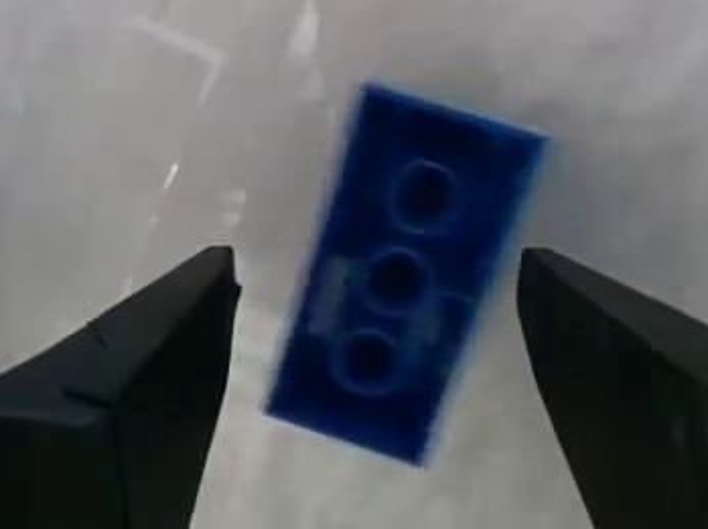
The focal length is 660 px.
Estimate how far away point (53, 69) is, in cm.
14.3
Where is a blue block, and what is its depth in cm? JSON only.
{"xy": [441, 165], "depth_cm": 11.2}
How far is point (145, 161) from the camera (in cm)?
14.4
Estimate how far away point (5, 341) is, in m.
0.159
